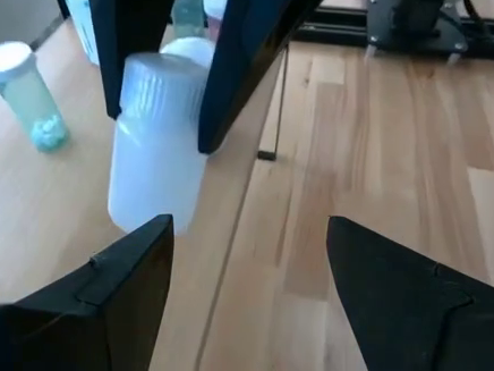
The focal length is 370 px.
If this photo were flipped top to bottom, would the white bottle seen at (158, 160) appear to the left or right of the white cap seen at (7, 59)?
Right.
Working rightmost-first in the camera view, which should be grasped before the other, the white bottle seen at (158, 160) or the white cap seen at (7, 59)?
The white bottle.
Trimming the image upward from its lower edge, which of the white bottle seen at (158, 160) or the white cap seen at (7, 59) is the first to be trimmed off?
The white bottle.
